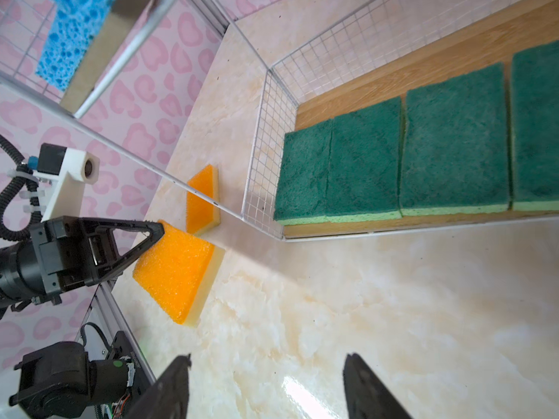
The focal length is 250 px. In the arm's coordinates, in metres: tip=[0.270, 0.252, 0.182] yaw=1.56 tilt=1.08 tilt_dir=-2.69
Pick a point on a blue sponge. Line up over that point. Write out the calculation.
Blue sponge: at (81, 16)
Spot straight below the gripper: (391, 358)
Gap right in the image ≈ -0.027 m
Gap up in the image ≈ 0.125 m
Image right, in the arm's axes = (cos(yaw), sin(yaw)) = (cos(1.56), sin(1.56)) = (0.011, 1.000)
Image up, in the arm's axes = (-sin(yaw), cos(yaw)) = (-1.000, 0.011)
Move = gap right × image right + gap up × image up = -0.027 × (0.011, 1.000) + 0.125 × (-1.000, 0.011) = (-0.125, -0.026) m
Goal = tip + move = (0.270, 0.252) + (-0.125, -0.026) = (0.145, 0.226) m
Length of the move = √((-0.125)² + (-0.026)²) = 0.128 m
Lined up to begin with (within 0.02 m)? 0.128 ≥ 0.02, so no
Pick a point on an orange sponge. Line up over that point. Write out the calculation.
Orange sponge: at (203, 212)
Spot straight below the gripper: (391, 358)
Gap right in the image ≈ -0.258 m
Gap up in the image ≈ 0.212 m
Image right, in the arm's axes = (cos(yaw), sin(yaw)) = (cos(1.56), sin(1.56)) = (0.011, 1.000)
Image up, in the arm's axes = (-sin(yaw), cos(yaw)) = (-1.000, 0.011)
Move = gap right × image right + gap up × image up = -0.258 × (0.011, 1.000) + 0.212 × (-1.000, 0.011) = (-0.215, -0.256) m
Goal = tip + move = (0.270, 0.252) + (-0.215, -0.256) = (0.055, -0.004) m
Length of the move = √((-0.215)² + (-0.256)²) = 0.334 m
Lined up to begin with (within 0.02 m)? 0.334 ≥ 0.02, so no
